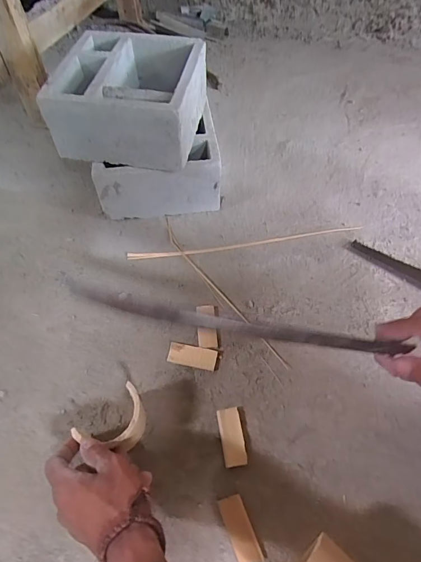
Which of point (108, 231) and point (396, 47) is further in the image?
point (396, 47)

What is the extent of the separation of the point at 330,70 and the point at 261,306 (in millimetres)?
636

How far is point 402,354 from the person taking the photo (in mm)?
337

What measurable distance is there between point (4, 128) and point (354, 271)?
762 millimetres

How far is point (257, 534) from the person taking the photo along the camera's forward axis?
1.272 feet

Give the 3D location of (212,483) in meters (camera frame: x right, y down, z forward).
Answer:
(0.002, 0.228, 0.411)

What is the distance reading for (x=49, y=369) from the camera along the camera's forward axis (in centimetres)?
48.8

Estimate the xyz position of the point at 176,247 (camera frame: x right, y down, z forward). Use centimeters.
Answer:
(-5.6, -5.5, 59.7)

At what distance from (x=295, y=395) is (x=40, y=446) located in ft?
1.039

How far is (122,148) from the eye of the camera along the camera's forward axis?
52.7 cm

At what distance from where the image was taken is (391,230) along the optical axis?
0.610 metres

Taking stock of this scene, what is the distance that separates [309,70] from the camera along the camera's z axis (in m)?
0.842

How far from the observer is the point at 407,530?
0.388 metres

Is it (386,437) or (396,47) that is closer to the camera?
(386,437)

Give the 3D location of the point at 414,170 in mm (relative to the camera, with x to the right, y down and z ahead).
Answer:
(383, -206, 686)

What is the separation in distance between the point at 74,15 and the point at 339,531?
3.429 feet

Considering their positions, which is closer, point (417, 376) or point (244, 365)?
point (417, 376)

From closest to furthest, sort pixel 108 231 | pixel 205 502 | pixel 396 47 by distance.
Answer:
pixel 205 502 → pixel 108 231 → pixel 396 47

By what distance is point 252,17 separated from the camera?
100.0 centimetres

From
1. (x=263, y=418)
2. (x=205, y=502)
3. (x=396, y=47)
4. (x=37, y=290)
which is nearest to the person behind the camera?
(x=205, y=502)

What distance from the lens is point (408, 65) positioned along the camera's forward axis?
91.2 centimetres

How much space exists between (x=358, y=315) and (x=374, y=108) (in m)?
0.529

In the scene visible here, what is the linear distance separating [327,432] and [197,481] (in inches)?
6.49
